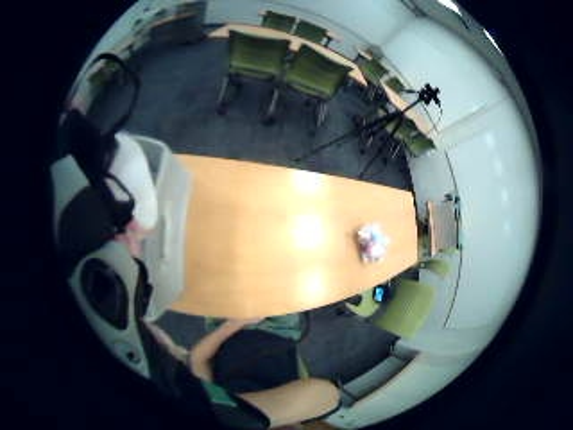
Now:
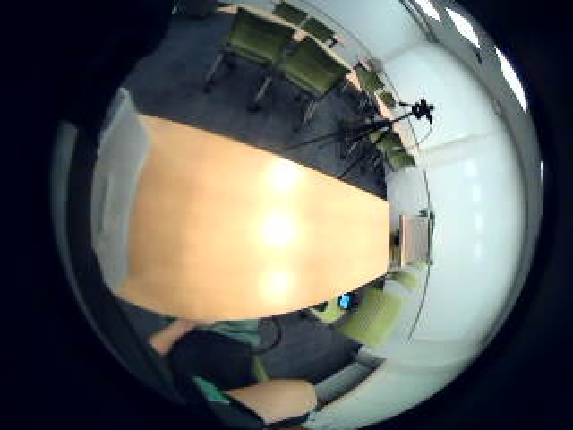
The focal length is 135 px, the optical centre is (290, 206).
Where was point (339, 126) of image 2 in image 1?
[353, 121]
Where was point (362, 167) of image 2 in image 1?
[384, 158]
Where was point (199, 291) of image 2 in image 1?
[249, 292]
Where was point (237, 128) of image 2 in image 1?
[256, 143]
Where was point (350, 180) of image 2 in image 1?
[371, 177]
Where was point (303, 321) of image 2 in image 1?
[341, 317]
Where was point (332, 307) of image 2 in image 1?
[367, 301]
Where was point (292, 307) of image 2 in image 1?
[328, 301]
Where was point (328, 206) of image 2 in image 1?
[352, 208]
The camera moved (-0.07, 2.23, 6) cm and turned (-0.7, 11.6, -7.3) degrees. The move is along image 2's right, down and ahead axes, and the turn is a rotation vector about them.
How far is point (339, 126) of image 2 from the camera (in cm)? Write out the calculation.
Match in image 1: (353, 121)
Lens distortion: too large to triangulate
Depth ≈ 174.9 cm
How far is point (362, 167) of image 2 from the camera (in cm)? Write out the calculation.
Match in image 1: (384, 158)
Lens distortion: too large to triangulate
Depth ≈ 189.0 cm
